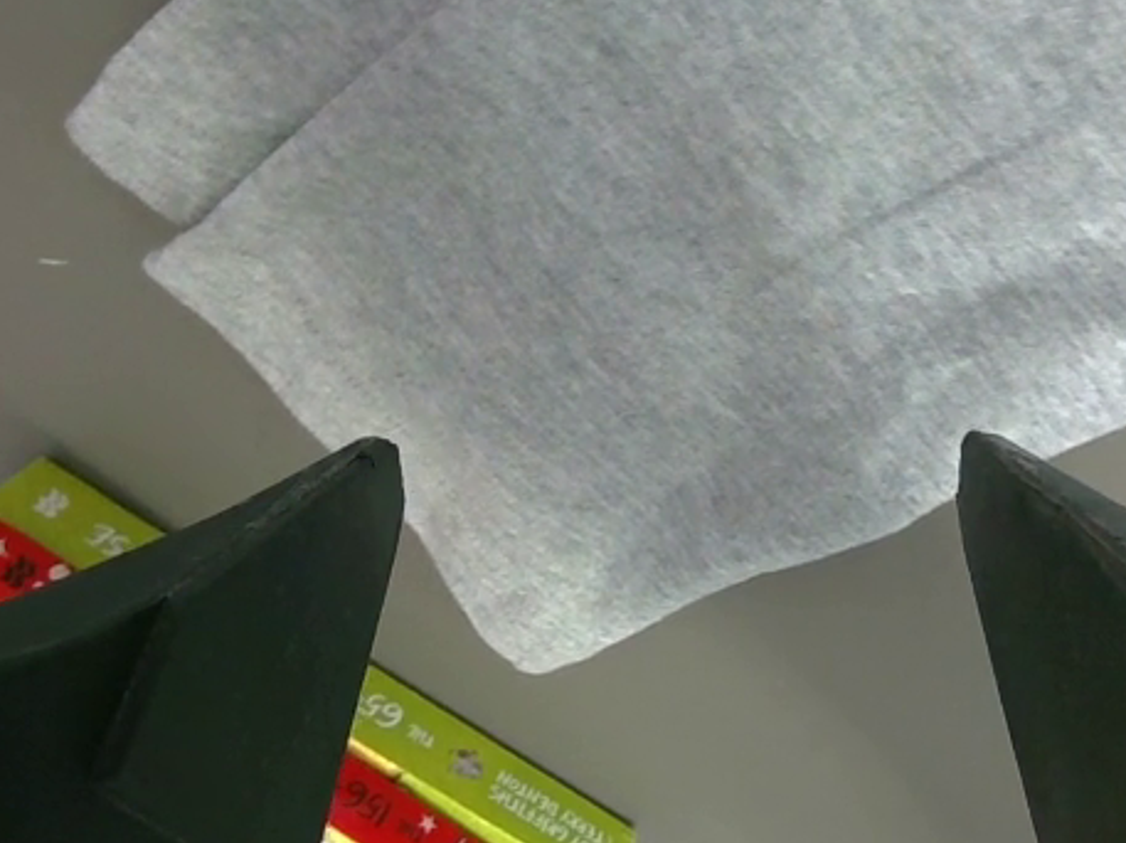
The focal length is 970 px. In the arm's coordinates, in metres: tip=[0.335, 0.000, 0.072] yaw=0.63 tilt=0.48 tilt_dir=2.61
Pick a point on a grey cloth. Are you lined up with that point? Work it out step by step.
Grey cloth: pixel (947, 89)
Going straight down, the gripper lands at: (732, 316)
Gap right in the picture ≈ 0.038 m
Gap up in the picture ≈ 0.048 m
Picture right, in the arm's axes = (cos(yaw), sin(yaw)) = (cos(0.63), sin(0.63)) = (0.808, 0.589)
Picture up, in the arm's axes = (-sin(yaw), cos(yaw)) = (-0.589, 0.808)
Move = gap right · picture right + gap up · picture up = 0.038 · (0.808, 0.589) + 0.048 · (-0.589, 0.808) = (0.002, 0.061) m
Goal = tip + move = (0.335, 0.000) + (0.002, 0.061) = (0.337, 0.061) m
Length of the move = √(0.002² + 0.061²) = 0.061 m
Lined up (within 0.02 m)? 0.061 ≥ 0.02, so no
